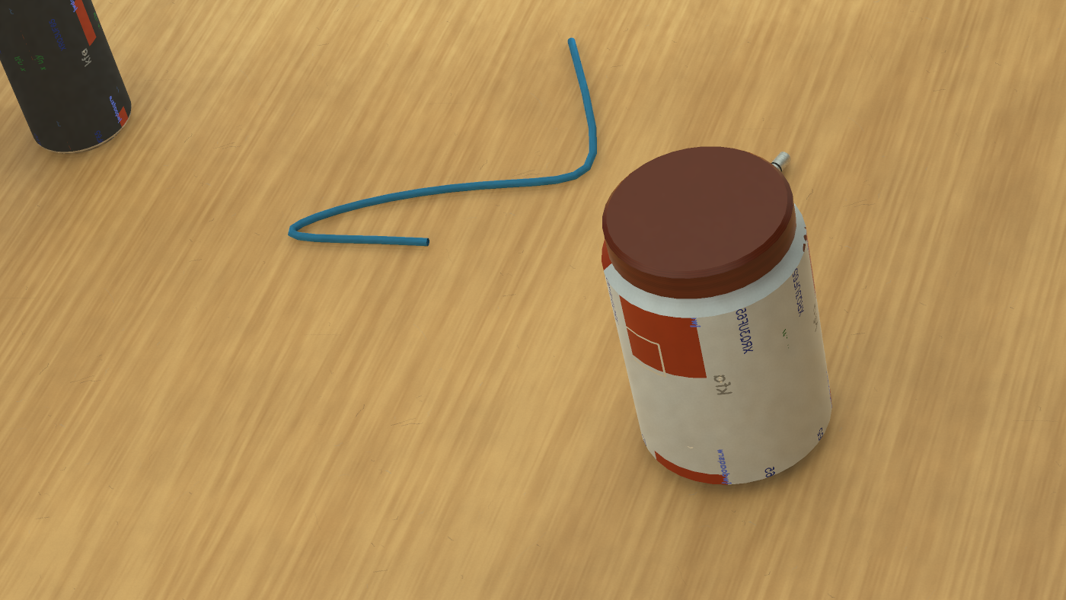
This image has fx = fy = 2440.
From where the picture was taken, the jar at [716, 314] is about 0.93 m away.
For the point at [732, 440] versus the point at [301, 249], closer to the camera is the point at [732, 440].
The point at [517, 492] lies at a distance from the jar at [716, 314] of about 0.14 m.
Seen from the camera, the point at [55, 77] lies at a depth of 1.21 m.
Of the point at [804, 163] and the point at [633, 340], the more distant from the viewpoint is the point at [804, 163].
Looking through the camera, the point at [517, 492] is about 1.03 m away.
